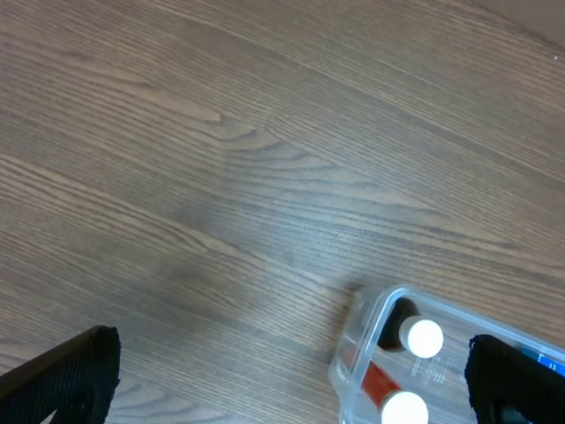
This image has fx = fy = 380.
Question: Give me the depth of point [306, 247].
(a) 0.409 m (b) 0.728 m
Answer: a

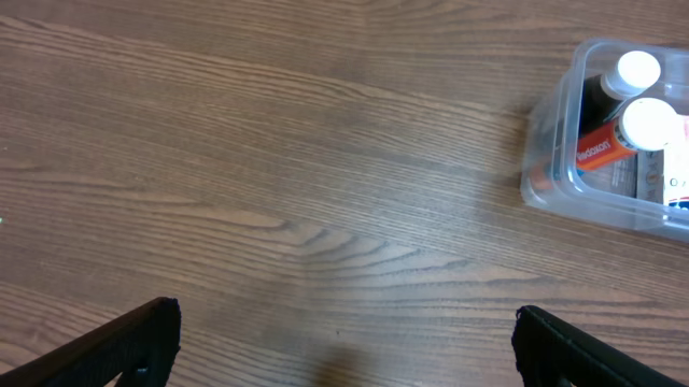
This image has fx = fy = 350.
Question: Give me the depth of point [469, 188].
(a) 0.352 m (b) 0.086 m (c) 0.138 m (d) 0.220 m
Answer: a

